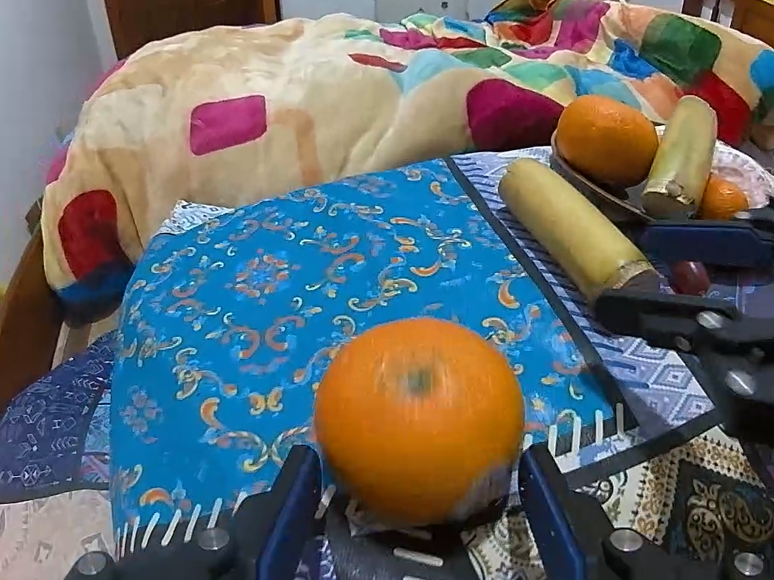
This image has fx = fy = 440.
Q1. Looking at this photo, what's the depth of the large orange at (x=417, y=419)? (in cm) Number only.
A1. 10.7

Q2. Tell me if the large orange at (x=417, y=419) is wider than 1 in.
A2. yes

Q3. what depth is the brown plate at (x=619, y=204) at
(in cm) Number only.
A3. 21.8

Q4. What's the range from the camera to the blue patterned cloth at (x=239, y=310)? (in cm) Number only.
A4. 19.8

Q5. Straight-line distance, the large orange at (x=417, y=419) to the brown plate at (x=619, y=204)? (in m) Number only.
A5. 0.184

